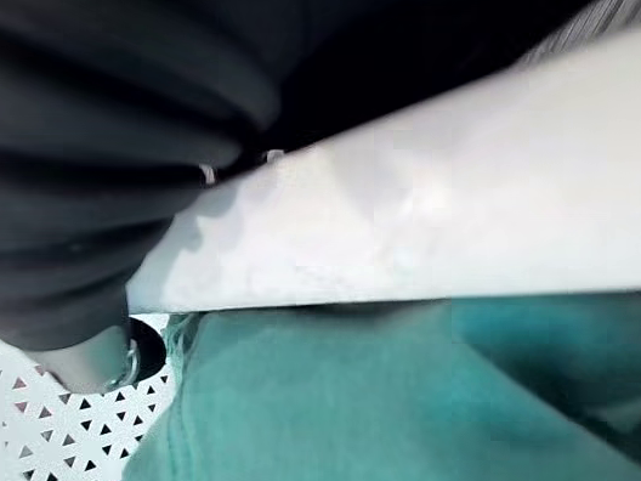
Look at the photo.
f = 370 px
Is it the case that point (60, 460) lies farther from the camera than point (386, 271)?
Yes
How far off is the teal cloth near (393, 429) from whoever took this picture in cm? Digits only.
6.9
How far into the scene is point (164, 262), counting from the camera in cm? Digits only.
7.7
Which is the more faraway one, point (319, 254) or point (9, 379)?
point (9, 379)
